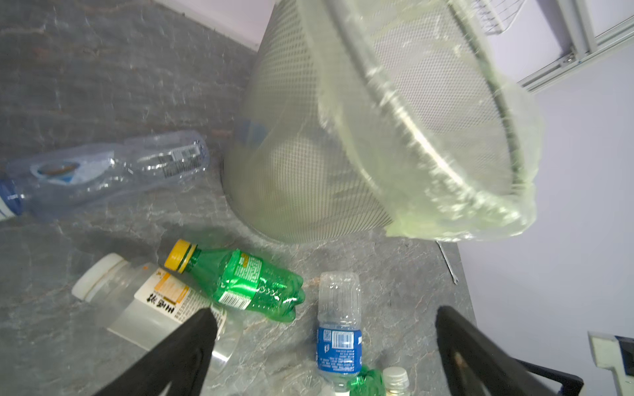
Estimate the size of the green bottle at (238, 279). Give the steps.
Physical size ≈ 15.6 cm
Opposite edges: (170, 253), (299, 303)
Size in the image = √((299 − 170)² + (303 − 253)²) = 138 px
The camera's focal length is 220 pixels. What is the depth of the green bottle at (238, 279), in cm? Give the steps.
Depth = focal length × physical size / size in the image = 220 × 15.6 / 138 = 24.9 cm
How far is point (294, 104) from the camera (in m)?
0.15
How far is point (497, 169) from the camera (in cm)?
21.4
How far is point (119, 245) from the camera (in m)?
0.24
